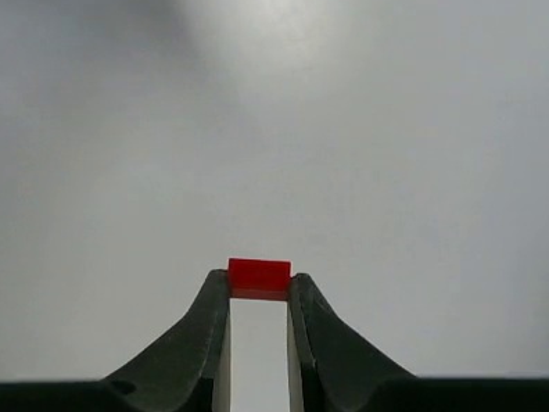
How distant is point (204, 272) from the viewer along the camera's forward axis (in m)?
0.284

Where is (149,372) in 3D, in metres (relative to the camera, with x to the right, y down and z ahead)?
(-0.018, 0.024, 0.079)

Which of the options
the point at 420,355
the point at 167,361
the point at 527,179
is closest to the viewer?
the point at 167,361

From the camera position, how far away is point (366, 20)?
0.696ft

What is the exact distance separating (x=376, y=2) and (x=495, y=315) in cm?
24.3

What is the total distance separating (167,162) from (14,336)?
0.136 m

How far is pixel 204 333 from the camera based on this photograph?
97 mm

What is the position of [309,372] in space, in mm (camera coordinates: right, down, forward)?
(5, 24, 80)

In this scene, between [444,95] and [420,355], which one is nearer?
[444,95]

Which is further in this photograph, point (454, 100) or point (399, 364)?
point (399, 364)

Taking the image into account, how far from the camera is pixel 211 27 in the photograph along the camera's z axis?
20.2 centimetres

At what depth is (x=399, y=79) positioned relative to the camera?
0.761ft

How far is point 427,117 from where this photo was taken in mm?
248

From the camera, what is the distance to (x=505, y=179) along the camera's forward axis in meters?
0.283

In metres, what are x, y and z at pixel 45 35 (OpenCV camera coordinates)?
(-0.082, -0.061, 0.192)

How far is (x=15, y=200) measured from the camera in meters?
0.233

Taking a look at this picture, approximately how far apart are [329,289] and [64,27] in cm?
19.5

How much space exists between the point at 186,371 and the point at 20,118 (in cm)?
16.6

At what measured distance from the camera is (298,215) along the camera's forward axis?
0.271 metres

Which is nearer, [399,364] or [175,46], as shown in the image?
[175,46]

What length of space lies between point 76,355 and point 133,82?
173 mm

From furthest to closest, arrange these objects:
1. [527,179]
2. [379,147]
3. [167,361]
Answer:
[527,179] → [379,147] → [167,361]

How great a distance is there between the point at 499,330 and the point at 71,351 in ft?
0.916
